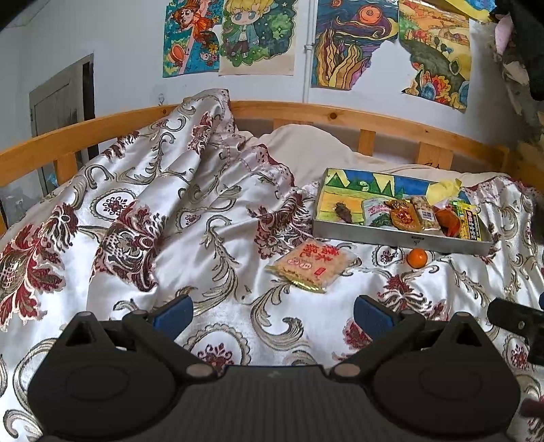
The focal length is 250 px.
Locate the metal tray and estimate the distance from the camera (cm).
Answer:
(401,238), 38.8 cm

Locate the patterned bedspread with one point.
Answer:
(170, 218)

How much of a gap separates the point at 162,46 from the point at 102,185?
760 millimetres

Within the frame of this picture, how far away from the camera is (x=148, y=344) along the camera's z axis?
6.9 cm

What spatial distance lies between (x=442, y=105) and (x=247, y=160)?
2.110 ft

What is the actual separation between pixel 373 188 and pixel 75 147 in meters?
0.663

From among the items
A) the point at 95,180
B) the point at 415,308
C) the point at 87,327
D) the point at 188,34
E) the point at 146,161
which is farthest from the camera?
the point at 188,34

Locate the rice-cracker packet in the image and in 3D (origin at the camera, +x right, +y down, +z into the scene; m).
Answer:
[313,265], at (0.050, 0.038, 0.321)

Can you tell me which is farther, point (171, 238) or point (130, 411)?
point (171, 238)

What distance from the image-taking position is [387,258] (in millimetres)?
381

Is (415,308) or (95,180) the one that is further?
(95,180)

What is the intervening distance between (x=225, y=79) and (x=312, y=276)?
0.749 metres

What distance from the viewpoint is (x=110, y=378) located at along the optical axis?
47 millimetres

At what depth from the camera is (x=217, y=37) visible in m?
0.648

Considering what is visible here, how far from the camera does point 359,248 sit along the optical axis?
1.325ft

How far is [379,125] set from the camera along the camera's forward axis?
63.3 centimetres

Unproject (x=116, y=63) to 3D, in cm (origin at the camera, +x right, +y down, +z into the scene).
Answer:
(-70.3, -77.3, 75.5)

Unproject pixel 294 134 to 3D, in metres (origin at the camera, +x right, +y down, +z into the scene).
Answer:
(0.056, -0.276, 0.644)

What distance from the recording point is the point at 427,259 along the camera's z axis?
0.367m

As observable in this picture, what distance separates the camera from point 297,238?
42.0 cm
